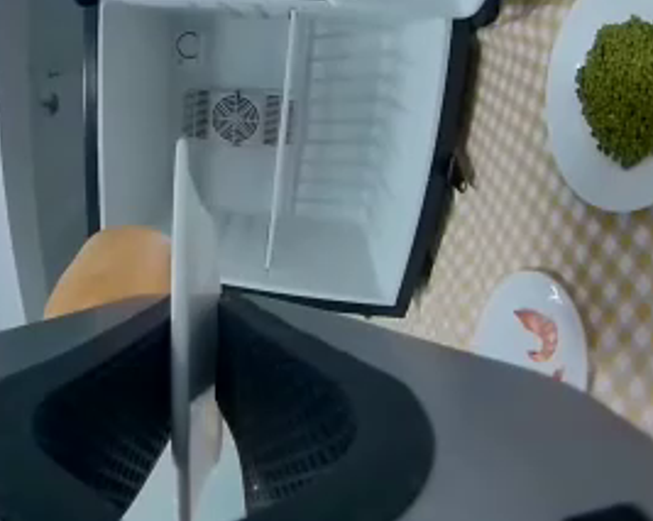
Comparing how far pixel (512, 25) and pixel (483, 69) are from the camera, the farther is pixel (483, 69).
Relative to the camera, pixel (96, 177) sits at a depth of 17 inches.
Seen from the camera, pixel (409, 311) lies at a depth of 23 inches.
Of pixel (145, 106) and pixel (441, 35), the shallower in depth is pixel (441, 35).
